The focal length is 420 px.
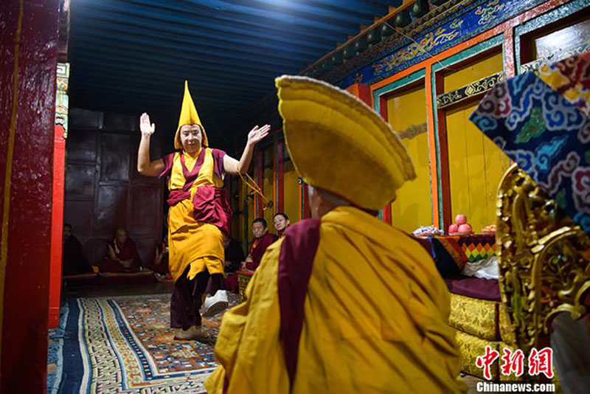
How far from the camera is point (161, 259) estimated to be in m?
9.34

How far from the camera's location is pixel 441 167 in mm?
4637

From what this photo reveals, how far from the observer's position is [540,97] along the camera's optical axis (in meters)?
1.22

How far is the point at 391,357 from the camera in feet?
3.89

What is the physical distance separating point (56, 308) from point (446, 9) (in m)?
5.00

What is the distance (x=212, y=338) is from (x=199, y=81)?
5.08 m

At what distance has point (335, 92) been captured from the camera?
126 centimetres

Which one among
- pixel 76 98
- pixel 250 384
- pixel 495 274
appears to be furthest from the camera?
pixel 76 98

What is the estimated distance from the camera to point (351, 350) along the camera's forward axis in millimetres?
1170

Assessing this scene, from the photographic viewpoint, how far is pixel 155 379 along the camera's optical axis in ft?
8.20

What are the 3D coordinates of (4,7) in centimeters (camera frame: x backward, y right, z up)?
(-124, -85, 56)

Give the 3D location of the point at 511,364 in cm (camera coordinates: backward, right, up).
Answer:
(-154, 79, -61)

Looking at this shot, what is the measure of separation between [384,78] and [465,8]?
131 centimetres

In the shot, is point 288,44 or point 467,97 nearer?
point 467,97

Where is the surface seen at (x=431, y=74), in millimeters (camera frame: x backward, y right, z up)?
(-4742, 1535, 1377)

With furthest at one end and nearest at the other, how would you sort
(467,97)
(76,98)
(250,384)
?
(76,98)
(467,97)
(250,384)

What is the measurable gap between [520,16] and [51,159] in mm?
4035

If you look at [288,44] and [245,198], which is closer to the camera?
[288,44]

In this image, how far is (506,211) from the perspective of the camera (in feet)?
4.78

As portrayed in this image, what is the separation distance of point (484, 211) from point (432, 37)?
2.04 meters

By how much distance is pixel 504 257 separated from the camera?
147 centimetres

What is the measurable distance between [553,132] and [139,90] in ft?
25.8

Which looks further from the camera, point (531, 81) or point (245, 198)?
point (245, 198)
